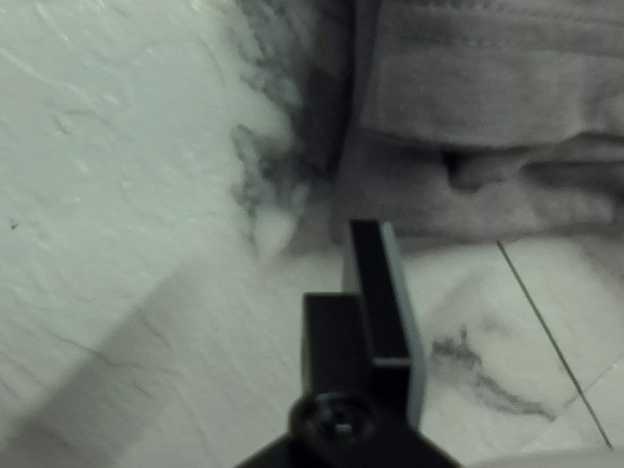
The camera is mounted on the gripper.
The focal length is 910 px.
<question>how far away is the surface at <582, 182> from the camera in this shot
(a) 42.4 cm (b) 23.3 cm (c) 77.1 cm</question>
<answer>(b) 23.3 cm</answer>
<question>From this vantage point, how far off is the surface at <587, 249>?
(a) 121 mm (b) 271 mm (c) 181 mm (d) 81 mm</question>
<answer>(b) 271 mm</answer>
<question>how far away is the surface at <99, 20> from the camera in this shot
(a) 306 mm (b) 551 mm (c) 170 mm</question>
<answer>(c) 170 mm</answer>
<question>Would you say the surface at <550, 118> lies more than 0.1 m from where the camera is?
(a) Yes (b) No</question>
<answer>(a) Yes</answer>
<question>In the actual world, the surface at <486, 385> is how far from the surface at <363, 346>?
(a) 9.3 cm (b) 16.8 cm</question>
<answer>(b) 16.8 cm</answer>
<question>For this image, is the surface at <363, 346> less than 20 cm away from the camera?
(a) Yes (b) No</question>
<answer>(a) Yes</answer>
